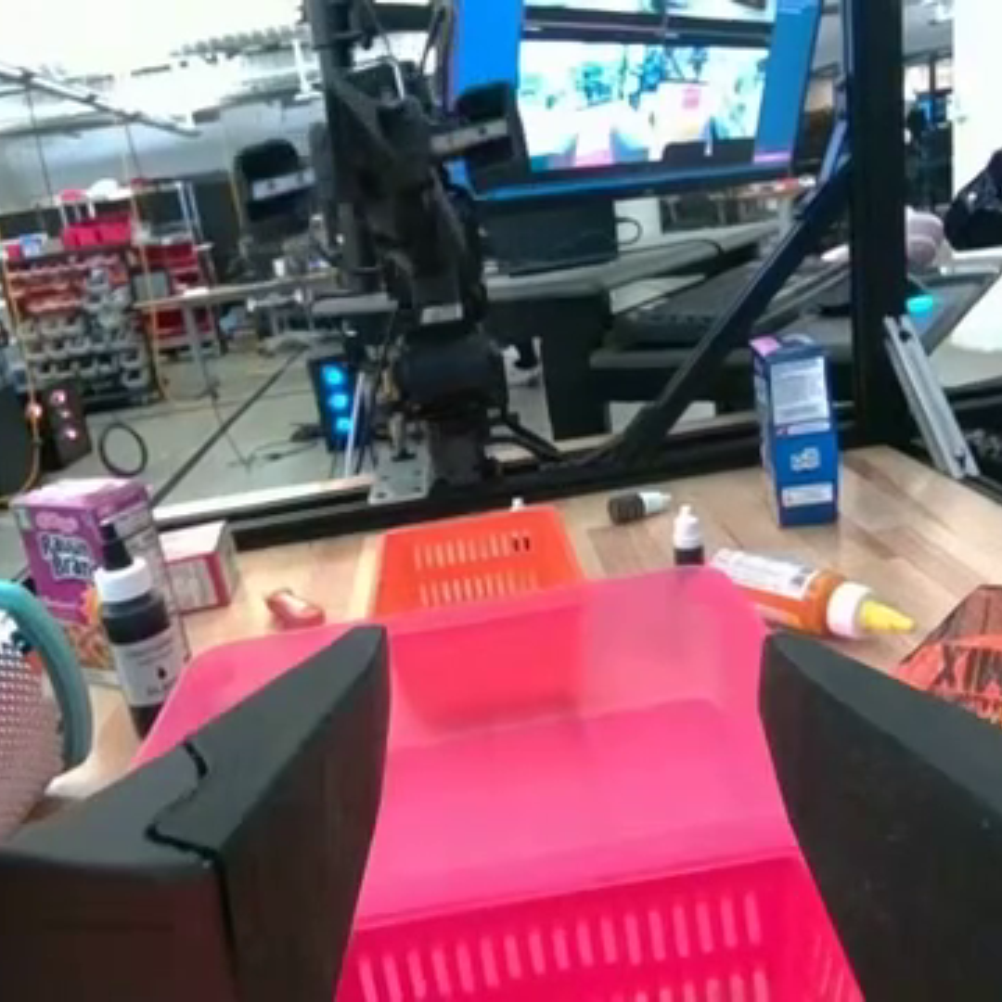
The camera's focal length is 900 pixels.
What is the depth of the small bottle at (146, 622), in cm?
45.0
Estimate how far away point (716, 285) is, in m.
1.025
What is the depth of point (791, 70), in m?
1.145
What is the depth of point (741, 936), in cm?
27.3
